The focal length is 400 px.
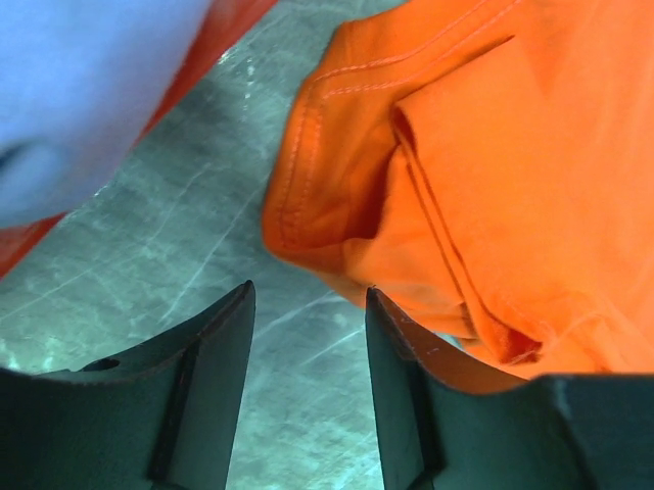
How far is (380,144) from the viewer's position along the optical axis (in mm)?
168

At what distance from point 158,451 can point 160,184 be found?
4.20 inches

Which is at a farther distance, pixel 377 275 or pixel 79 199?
pixel 377 275

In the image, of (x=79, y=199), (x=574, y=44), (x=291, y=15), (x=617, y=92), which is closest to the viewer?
(x=79, y=199)

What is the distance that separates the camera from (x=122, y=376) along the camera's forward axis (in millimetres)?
64

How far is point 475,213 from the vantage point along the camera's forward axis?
0.180 metres

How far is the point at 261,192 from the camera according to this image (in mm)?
164

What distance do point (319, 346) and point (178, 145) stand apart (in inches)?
4.57

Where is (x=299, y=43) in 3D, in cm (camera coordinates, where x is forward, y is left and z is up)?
(14.8, 1.0, 7.6)

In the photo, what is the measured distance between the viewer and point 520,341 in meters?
0.195

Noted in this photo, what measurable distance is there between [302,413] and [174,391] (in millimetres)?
158

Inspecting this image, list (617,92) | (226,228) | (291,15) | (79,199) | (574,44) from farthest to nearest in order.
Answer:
1. (617,92)
2. (574,44)
3. (226,228)
4. (291,15)
5. (79,199)

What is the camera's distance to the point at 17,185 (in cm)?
5.3

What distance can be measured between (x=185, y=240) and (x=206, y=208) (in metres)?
0.016

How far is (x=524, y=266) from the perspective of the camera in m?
0.198

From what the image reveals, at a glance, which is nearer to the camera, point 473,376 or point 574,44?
point 473,376

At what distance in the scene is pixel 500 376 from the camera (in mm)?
74

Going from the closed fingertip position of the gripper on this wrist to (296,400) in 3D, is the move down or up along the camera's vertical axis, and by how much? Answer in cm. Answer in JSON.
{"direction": "down", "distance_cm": 6.3}

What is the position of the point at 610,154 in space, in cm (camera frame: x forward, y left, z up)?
(22.2, -16.0, 5.2)

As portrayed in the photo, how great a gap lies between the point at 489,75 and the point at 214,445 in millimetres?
167

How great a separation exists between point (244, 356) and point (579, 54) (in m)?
0.206

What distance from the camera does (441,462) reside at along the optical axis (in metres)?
0.060

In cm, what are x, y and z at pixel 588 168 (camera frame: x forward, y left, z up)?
(22.0, -14.6, 4.4)

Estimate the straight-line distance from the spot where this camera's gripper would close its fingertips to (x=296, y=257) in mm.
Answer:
23

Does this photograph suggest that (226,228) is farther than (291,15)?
Yes

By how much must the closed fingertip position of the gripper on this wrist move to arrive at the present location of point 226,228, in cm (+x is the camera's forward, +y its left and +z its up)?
(1.5, 3.5, 2.6)

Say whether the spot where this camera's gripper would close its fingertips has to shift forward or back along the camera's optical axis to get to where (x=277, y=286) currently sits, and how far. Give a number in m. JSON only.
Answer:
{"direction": "forward", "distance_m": 0.033}
